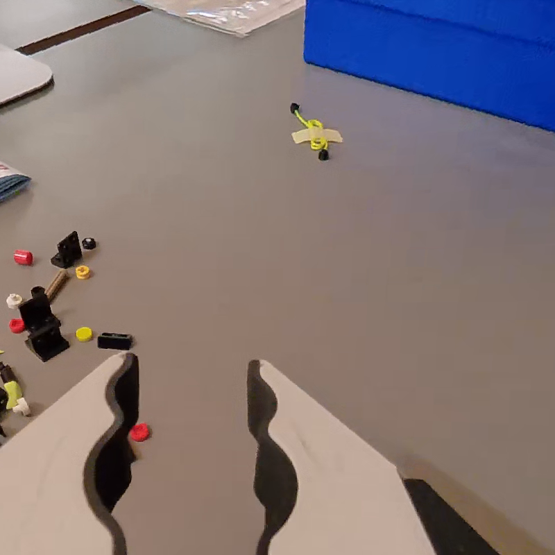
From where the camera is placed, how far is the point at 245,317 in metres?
0.298

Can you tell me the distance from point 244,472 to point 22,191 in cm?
25.2

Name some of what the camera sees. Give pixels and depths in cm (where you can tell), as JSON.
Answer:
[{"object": "grey table", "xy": [474, 331], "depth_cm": 30.5}, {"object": "small red stud", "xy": [139, 431]}, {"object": "taped yellow cord", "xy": [313, 132]}]

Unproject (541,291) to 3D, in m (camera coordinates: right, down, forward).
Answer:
(0.141, 0.014, 0.335)

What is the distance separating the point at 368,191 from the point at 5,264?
232mm

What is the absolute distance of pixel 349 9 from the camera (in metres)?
0.501

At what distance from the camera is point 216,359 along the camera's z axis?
27.3cm

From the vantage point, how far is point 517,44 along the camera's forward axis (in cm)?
45.5

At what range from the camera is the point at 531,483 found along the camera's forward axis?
0.772 ft

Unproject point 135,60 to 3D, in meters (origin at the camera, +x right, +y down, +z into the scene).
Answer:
(-0.128, -0.176, 0.533)

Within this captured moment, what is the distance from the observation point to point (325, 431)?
10.4 cm

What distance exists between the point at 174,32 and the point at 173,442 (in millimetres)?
459

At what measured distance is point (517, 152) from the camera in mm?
450

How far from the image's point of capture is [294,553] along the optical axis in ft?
0.242
